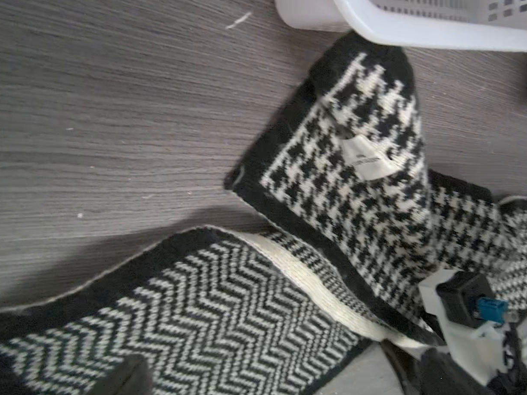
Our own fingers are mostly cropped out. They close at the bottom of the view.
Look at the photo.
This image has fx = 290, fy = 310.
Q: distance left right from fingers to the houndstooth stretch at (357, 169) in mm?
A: right 69
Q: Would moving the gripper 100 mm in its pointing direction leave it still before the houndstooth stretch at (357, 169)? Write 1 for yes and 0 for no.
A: 1
